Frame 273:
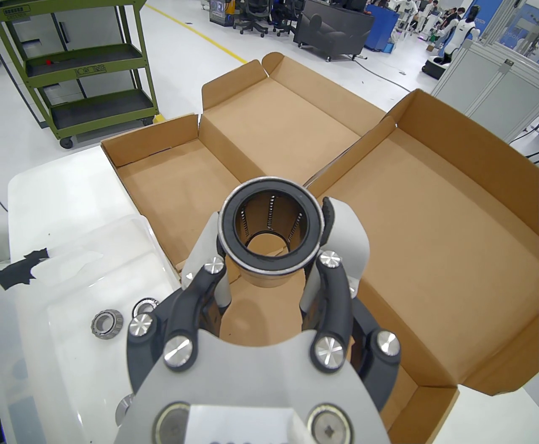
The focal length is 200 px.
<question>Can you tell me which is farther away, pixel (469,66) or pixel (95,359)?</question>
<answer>pixel (469,66)</answer>
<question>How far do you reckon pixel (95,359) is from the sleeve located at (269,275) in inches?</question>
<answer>12.6</answer>
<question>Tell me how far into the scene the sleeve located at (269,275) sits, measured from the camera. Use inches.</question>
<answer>3.5</answer>
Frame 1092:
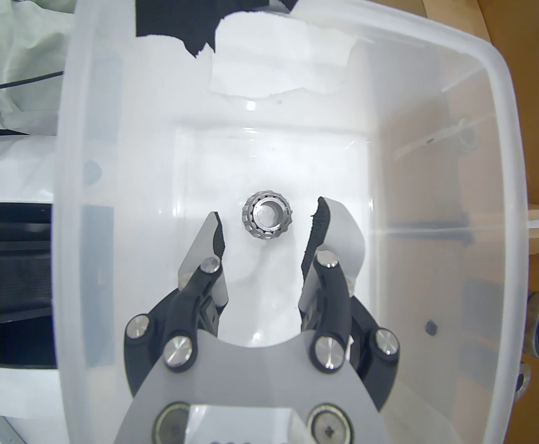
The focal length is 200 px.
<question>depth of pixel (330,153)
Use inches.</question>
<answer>6.9</answer>
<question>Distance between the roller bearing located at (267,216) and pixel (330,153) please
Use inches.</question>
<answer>3.2</answer>
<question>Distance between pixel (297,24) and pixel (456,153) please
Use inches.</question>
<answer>4.5</answer>
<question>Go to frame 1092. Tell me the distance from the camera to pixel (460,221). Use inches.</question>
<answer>4.3</answer>
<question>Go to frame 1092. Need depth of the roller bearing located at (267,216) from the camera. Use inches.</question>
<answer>6.2</answer>
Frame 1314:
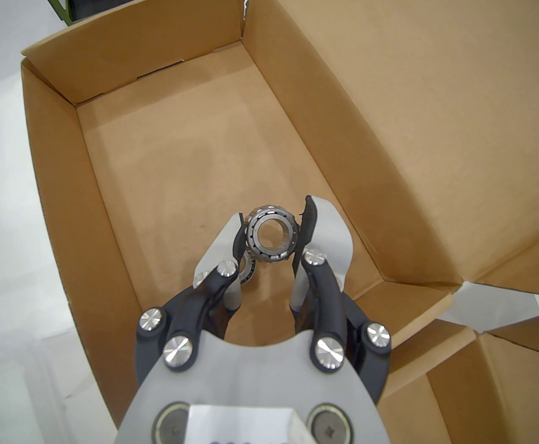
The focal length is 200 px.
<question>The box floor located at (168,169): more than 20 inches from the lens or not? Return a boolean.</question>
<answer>False</answer>
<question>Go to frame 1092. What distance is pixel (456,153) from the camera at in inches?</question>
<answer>4.4</answer>
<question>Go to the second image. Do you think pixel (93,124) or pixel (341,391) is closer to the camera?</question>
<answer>pixel (341,391)</answer>
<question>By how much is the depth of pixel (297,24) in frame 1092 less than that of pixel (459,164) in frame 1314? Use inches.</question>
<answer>1.5</answer>
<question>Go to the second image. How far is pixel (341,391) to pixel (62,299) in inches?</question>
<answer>3.5</answer>
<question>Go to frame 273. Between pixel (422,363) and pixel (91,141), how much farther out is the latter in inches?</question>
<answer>41.8</answer>
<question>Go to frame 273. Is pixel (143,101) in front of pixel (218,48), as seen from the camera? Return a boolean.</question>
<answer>True</answer>
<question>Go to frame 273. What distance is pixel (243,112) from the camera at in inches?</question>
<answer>17.8</answer>
